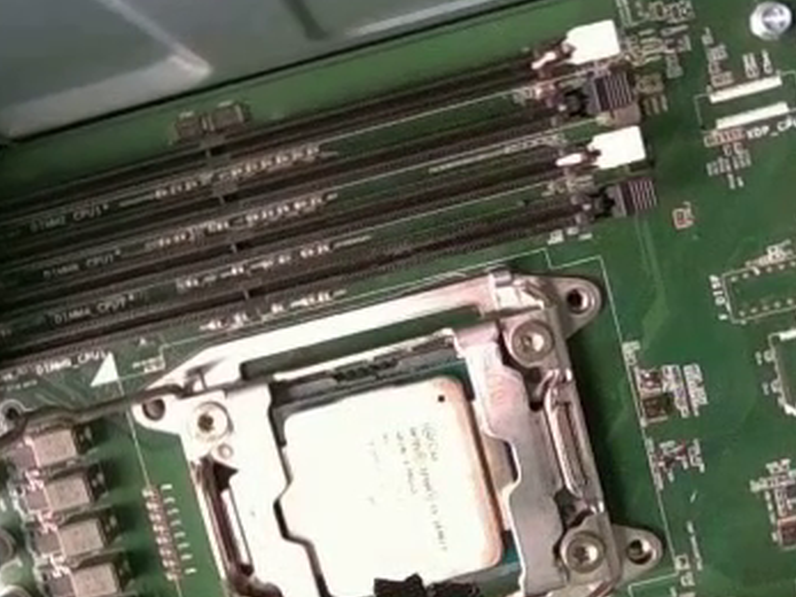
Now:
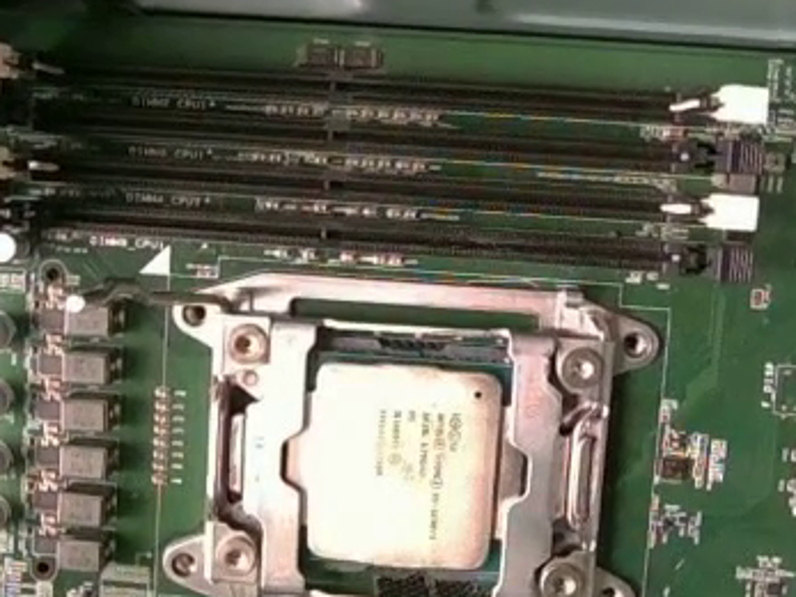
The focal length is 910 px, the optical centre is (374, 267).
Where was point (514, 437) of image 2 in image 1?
[490, 427]
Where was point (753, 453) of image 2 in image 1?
[728, 367]
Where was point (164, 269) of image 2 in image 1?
[112, 376]
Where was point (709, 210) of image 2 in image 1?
[596, 152]
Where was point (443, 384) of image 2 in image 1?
[406, 399]
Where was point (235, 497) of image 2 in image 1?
[247, 569]
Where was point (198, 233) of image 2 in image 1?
[133, 331]
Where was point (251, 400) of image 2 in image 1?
[231, 472]
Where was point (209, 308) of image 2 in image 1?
[166, 399]
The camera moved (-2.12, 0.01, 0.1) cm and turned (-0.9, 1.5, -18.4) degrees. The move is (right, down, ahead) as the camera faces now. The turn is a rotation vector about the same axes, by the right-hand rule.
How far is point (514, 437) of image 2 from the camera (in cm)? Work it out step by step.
Match in image 1: (490, 427)
Lens distortion: small
With the camera's turn undone = (490, 427) rotated by (0.9, -1.5, 18.4) degrees = (412, 437)
Disparity in x = 412 - 514 = -102 px
Pixels from centre = 412 - 374 = 38 px
Depth = (focal length * move right - pixels from centre * move ahead) / disparity = (910 * (-2.12) - 38 * 0.1) / (-102) = (-1929.2 - 3.8) / (-102) = -1933 / (-102) = 19.0 cm
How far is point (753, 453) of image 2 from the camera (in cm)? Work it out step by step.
Match in image 1: (728, 367)
Lens distortion: small
With the camera's turn undone = (728, 367) rotated by (0.9, -1.5, 18.4) degrees = (654, 453)
Disparity in x = 654 - 753 = -99 px
Pixels from centre = 654 - 374 = 280 px
Depth = (focal length * move right - pixels from centre * move ahead) / disparity = (910 * (-2.12) - 280 * 0.1) / (-99) = (-1929.2 - 28) / (-99) = -1957.2 / (-99) = 19.8 cm
